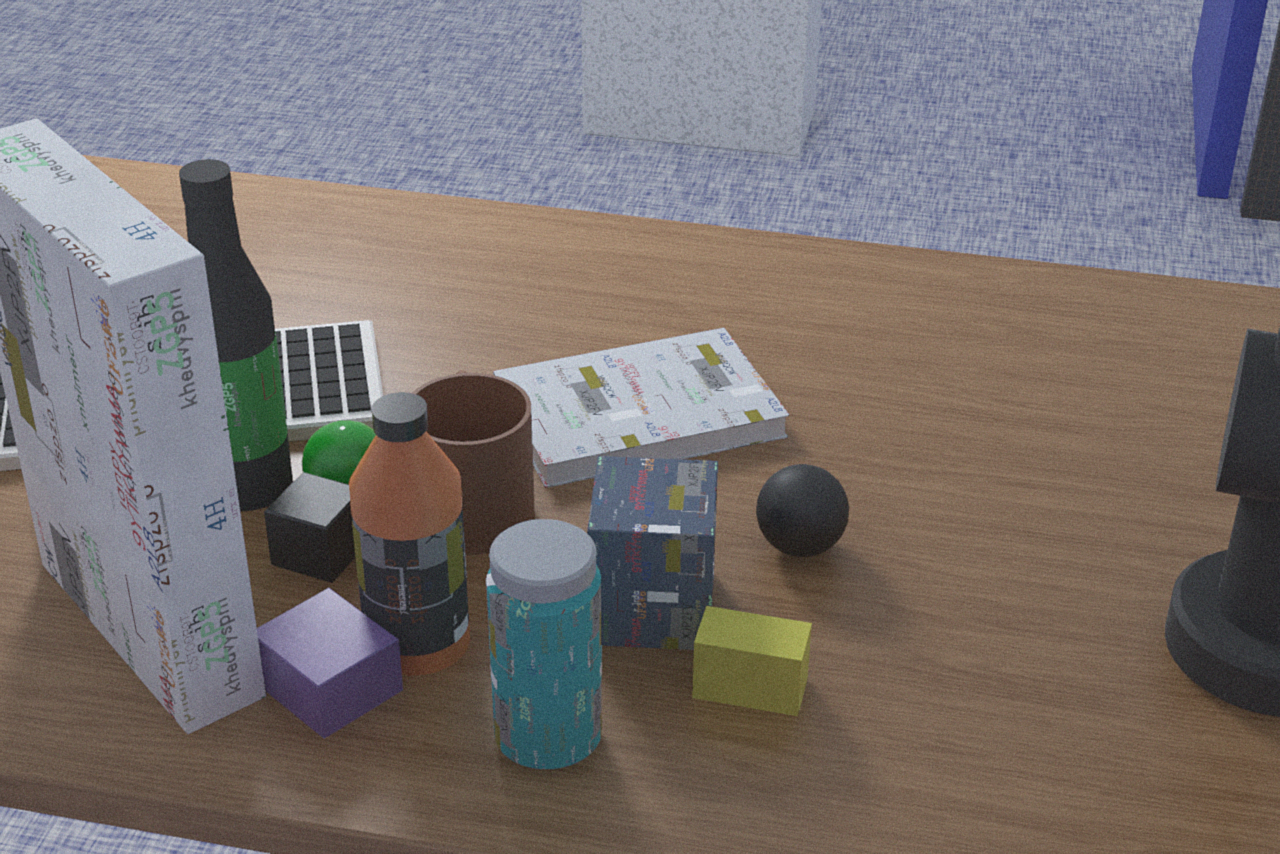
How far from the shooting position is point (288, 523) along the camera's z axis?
1.168 m

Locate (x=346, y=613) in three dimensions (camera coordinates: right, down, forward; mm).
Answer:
(-168, 107, 1099)

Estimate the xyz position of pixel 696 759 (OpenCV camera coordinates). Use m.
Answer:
(0.031, 0.184, 1.060)

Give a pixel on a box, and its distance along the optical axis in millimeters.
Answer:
(328, 662), 1064 millimeters

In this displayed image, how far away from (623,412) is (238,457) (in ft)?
0.856

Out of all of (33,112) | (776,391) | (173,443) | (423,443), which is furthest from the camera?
(33,112)

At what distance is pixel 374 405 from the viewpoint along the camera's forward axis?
1046 mm

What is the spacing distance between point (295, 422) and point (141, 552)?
0.963ft

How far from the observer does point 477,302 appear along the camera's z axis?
4.789 ft

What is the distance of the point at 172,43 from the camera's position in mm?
4045

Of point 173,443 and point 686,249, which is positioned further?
point 686,249

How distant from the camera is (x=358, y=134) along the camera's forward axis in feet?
12.131

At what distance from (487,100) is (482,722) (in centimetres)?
287.1

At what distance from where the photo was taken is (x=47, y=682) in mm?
1108

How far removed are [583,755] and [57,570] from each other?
0.359 meters

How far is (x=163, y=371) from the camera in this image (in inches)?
37.37

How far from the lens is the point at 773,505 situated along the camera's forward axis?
1178 millimetres

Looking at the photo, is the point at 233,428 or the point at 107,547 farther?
the point at 233,428

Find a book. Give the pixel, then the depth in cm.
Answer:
[645, 404], 131.4 cm
